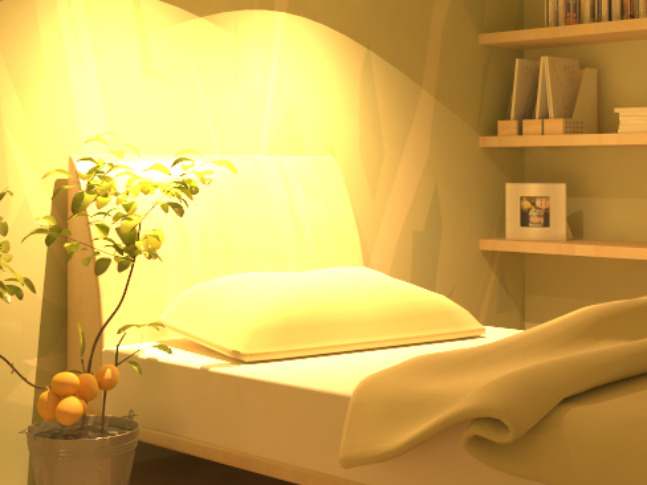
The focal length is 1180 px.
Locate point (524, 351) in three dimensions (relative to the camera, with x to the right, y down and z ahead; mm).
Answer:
(450, 243, 2656)

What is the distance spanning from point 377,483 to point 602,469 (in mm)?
579

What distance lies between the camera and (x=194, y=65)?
3.55 meters

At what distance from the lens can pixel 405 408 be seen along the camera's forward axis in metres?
2.31

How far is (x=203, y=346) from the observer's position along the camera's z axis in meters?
3.13

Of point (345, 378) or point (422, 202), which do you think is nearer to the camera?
point (345, 378)

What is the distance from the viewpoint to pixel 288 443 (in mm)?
2617

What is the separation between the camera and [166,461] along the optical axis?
11.5 feet

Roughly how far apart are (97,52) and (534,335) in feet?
4.83

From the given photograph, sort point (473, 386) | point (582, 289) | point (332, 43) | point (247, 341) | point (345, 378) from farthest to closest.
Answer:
point (582, 289) > point (332, 43) > point (247, 341) > point (345, 378) > point (473, 386)

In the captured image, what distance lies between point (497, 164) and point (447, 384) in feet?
7.84

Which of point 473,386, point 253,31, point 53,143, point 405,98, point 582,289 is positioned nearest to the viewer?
point 473,386

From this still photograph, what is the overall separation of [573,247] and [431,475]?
2.12 meters

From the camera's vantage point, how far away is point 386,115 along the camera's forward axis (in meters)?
4.17

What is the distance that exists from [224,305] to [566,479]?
1.25 meters

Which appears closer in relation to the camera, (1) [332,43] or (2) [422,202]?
(1) [332,43]

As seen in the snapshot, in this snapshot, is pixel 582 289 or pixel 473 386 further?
pixel 582 289

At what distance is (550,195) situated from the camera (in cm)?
446

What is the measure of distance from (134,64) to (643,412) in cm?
190

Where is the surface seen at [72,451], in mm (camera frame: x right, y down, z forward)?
(-556, 460, 2662)

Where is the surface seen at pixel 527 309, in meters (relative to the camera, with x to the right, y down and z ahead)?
(0.83, 0.27, 4.80)

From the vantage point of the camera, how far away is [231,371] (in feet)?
9.04

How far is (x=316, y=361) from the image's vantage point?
290 centimetres
